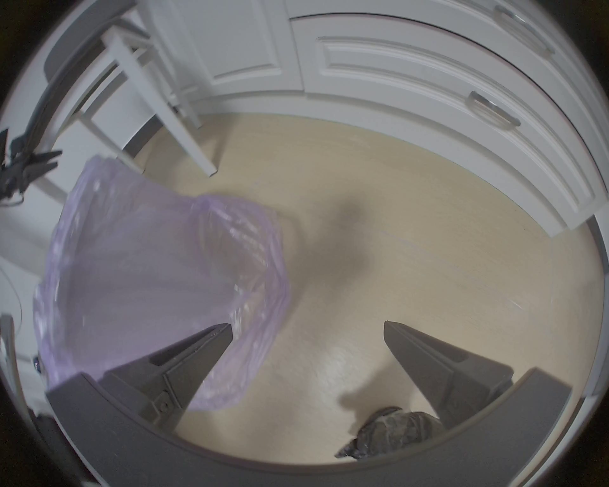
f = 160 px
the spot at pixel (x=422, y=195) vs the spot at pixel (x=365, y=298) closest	The spot at pixel (x=365, y=298)
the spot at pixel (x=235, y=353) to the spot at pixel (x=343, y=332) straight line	178 millimetres
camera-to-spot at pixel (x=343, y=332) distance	216 millimetres
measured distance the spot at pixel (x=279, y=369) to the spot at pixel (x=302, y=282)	142 millimetres
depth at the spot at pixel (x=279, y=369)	210 millimetres
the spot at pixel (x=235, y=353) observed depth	227 millimetres
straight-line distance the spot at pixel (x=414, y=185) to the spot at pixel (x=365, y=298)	236 millimetres
